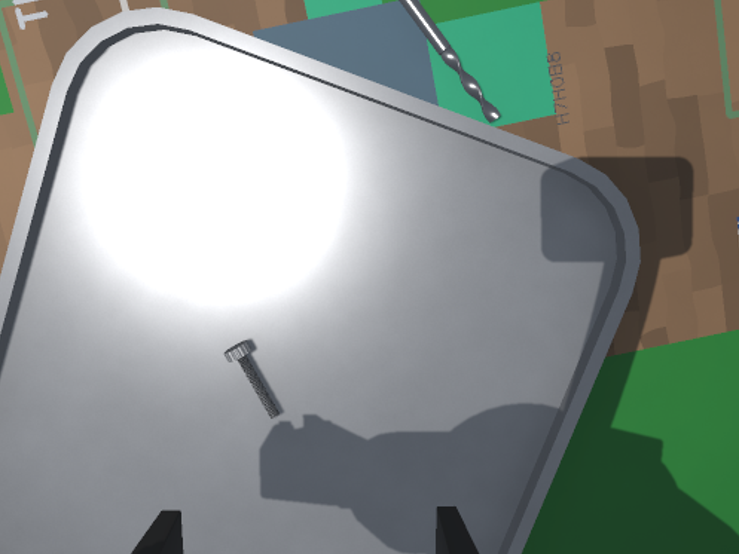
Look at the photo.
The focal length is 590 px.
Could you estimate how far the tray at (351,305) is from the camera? 268 mm
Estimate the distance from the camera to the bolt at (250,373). 263 mm
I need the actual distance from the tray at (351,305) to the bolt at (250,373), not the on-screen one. 55 mm
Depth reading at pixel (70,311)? 263 mm
